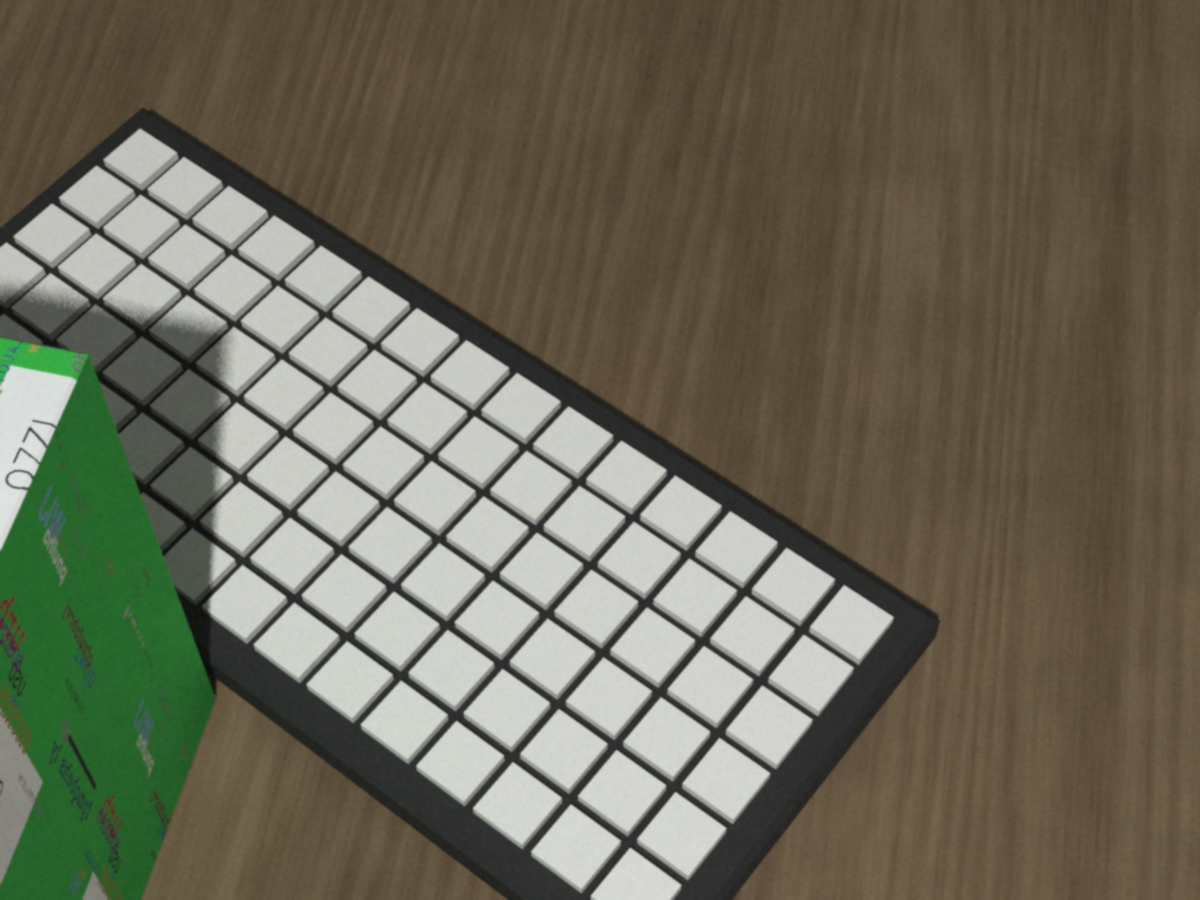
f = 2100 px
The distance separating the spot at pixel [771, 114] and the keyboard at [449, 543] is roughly 195 mm.
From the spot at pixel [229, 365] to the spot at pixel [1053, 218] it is 258 mm.
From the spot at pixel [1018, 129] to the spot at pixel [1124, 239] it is 53 mm.
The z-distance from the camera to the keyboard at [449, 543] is 578 mm.
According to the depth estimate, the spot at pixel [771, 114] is 679 mm from the camera.
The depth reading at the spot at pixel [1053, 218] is 656 mm.
